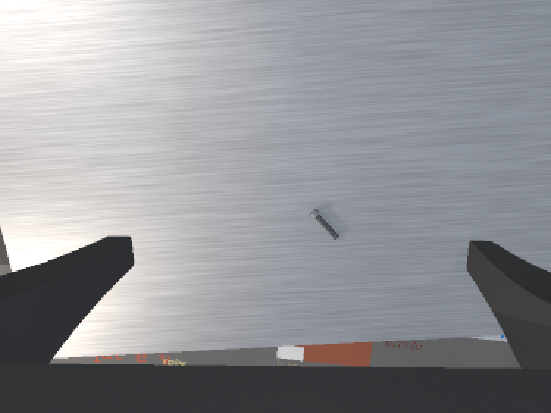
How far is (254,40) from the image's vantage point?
234 mm

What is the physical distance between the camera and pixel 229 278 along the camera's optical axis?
0.281 metres

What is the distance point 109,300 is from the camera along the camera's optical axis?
300 millimetres

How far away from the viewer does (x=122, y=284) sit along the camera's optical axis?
0.968ft

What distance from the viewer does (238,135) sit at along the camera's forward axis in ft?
0.828

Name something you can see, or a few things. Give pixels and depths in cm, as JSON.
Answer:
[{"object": "bolt", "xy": [323, 224], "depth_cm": 25.4}]

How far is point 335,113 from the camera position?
23.8cm

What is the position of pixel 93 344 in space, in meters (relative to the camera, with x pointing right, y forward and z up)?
(-0.125, 0.313, -0.096)

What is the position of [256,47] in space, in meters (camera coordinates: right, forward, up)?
(-0.010, 0.235, 0.096)

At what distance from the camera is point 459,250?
9.77 inches

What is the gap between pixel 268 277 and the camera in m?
0.276
